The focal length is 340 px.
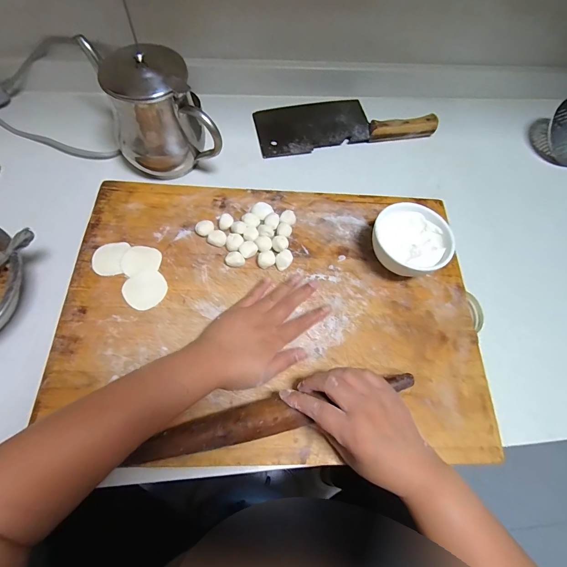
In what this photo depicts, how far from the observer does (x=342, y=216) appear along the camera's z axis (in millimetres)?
485

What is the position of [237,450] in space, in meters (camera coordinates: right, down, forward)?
(-0.047, 0.171, 0.347)

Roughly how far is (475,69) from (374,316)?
0.53 meters

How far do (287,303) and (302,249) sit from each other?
9.5cm

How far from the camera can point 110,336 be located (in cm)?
38.6

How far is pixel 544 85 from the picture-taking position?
24.12 inches

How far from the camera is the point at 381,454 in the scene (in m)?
0.30

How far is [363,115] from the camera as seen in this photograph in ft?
1.95

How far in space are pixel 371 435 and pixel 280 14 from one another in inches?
27.25

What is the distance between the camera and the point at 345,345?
407mm

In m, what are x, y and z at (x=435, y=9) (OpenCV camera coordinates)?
(0.255, -0.457, 0.564)

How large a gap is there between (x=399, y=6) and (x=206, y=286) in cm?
58.6

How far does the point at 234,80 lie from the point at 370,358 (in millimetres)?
514

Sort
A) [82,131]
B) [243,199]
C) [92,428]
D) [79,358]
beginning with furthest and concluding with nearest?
1. [82,131]
2. [243,199]
3. [79,358]
4. [92,428]

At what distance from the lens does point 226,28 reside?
59.6cm

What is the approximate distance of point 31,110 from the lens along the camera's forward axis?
56.2 cm

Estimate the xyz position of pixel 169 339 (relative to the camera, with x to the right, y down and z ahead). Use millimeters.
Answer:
(-131, 65, 390)

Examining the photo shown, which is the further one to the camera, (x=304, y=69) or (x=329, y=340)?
(x=304, y=69)

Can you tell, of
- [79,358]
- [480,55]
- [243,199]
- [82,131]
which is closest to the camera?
[79,358]

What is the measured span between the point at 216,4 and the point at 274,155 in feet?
0.90

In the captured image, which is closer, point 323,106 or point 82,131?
point 82,131

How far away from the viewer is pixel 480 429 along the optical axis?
37.6 centimetres
